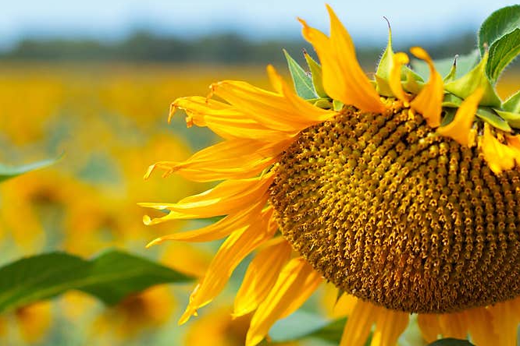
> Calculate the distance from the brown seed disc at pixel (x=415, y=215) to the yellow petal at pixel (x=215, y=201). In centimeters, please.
11.3 cm.
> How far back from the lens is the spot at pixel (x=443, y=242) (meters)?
0.592 m.
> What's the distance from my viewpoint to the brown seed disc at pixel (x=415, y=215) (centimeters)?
58.8 cm.
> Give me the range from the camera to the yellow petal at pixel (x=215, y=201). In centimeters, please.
62.7 cm.
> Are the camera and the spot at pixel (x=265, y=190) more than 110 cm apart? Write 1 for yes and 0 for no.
0
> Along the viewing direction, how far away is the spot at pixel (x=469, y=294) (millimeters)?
613 mm.
